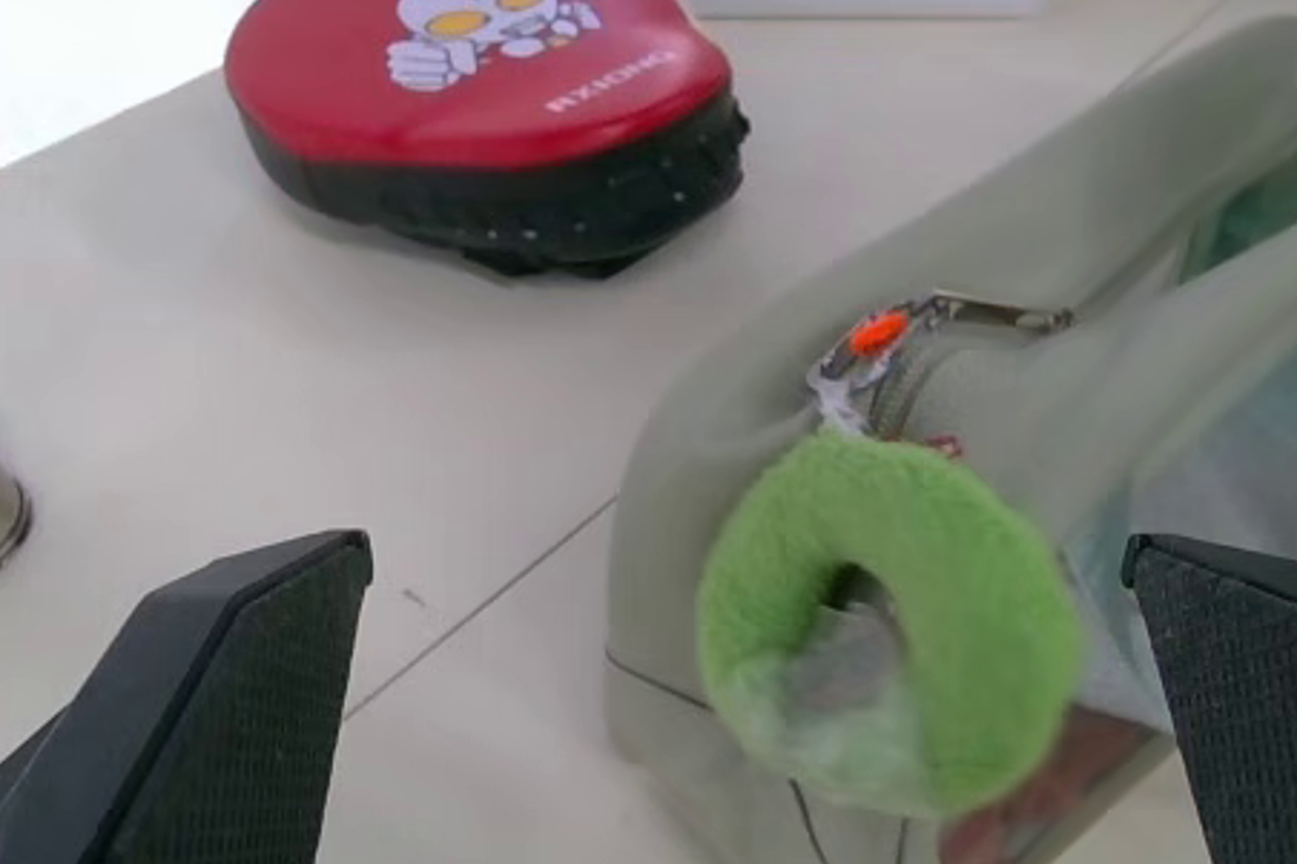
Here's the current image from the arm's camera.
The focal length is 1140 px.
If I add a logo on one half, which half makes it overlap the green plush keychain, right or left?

right

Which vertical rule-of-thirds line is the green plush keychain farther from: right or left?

left

